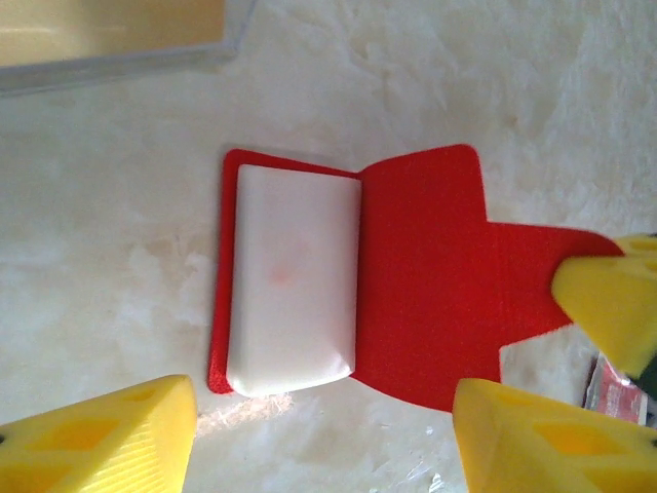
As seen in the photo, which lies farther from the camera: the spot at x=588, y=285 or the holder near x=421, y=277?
the holder near x=421, y=277
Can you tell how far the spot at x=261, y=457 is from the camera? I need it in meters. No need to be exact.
0.19 m
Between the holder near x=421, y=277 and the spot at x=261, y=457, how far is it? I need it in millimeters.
115 mm
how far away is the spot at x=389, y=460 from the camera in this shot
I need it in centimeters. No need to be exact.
25 cm
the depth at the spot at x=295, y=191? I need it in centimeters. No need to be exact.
18 cm
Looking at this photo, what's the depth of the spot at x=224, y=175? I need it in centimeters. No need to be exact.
17 cm
